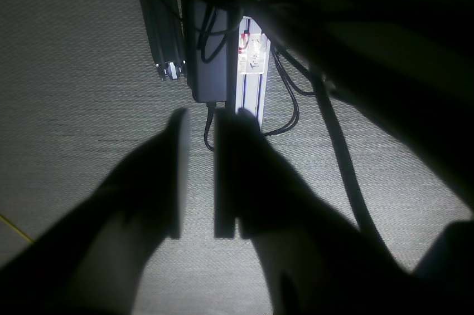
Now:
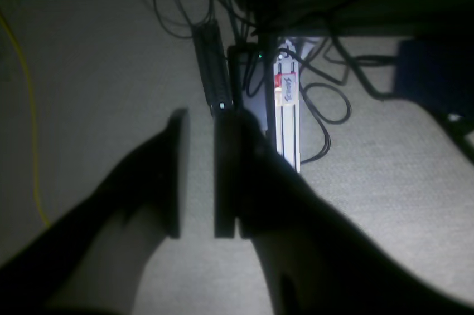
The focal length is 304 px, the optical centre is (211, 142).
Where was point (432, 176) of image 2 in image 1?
[400, 156]
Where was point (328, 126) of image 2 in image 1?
[299, 97]
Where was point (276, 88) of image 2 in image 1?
[241, 53]
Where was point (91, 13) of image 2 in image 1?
out of view
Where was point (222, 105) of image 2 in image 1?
[172, 65]
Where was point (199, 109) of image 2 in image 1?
[144, 66]
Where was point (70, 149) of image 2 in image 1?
out of view
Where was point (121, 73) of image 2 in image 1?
[33, 8]
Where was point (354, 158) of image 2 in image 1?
[322, 134]
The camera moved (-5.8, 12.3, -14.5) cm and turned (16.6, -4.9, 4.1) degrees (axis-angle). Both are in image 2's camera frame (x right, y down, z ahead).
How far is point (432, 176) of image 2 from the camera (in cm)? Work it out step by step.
Same point in image 1: (400, 156)
Lens distortion: small
Without the rotation = (400, 156) rotated by (-16.6, 4.9, -4.1) degrees = (454, 235)
Disparity in y = 235 - 176 = 59 px
Pixels from centre = 235 - 142 = 93 px
Depth = (focal length * move down - pixels from centre * move ahead) / disparity = (304 * 12.3 - 93 * (-14.5)) / 59 = (3739.2 - (-1348.5)) / 59 = 5087.7 / 59 = 86.2 cm
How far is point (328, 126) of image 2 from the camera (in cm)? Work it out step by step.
Same point in image 1: (299, 97)
Lens distortion: small
Without the rotation = (299, 97) rotated by (-16.6, 4.9, -4.1) degrees = (327, 178)
Disparity in y = 178 - 126 = 52 px
Pixels from centre = 178 - 142 = 36 px
Depth = (focal length * move down - pixels from centre * move ahead) / disparity = (304 * 12.3 - 36 * (-14.5)) / 52 = (3739.2 - (-522)) / 52 = 4261.2 / 52 = 81.9 cm
